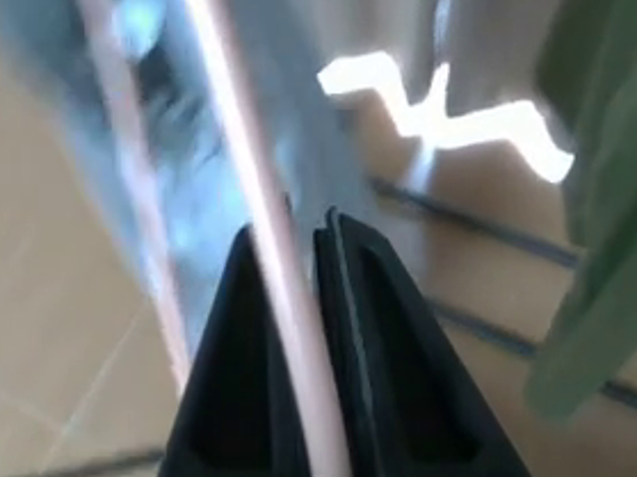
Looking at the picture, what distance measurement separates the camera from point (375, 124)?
3.857ft

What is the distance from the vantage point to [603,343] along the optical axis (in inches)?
23.49

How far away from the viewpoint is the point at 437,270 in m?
1.092

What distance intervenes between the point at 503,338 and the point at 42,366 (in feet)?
2.268

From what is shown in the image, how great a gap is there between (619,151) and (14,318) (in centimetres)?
99.4

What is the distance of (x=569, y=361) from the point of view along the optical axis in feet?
2.186

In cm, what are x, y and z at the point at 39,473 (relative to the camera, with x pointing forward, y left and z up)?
(106.1, 41.4, -35.1)

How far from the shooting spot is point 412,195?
3.712 ft

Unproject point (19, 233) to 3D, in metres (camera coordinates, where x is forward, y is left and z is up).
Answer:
(1.208, 0.502, 0.007)

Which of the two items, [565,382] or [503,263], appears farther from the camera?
[503,263]

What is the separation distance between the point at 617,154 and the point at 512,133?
73.2 cm

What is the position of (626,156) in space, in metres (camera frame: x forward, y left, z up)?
(0.428, -0.169, 0.045)

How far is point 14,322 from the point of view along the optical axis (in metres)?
1.155

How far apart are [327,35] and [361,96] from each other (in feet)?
0.440

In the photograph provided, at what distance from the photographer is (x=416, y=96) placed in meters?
1.159

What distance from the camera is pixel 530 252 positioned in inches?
42.69

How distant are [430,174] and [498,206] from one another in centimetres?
11.0

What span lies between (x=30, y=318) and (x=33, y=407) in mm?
144

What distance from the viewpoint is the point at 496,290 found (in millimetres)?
1071
